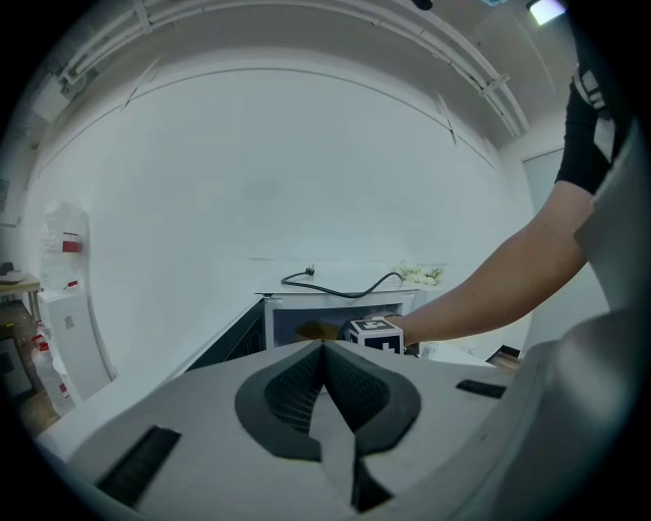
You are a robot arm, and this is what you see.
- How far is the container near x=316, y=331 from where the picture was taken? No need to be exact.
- 52 cm
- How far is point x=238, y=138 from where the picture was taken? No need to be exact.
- 55 cm
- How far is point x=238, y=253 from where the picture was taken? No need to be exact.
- 56 cm
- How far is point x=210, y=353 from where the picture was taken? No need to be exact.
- 9 cm
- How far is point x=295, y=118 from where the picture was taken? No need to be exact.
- 61 cm
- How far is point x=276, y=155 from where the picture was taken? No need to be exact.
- 59 cm
